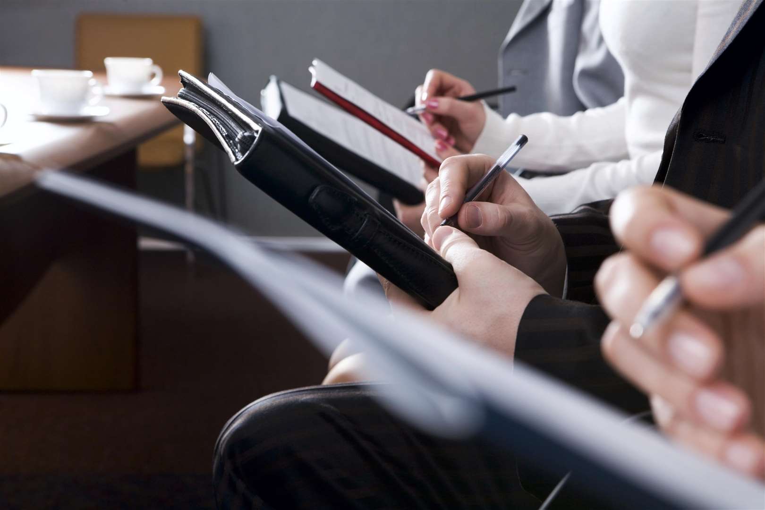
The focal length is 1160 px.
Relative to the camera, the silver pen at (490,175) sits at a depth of 89.6 cm.
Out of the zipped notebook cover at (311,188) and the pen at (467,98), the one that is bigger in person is the zipped notebook cover.
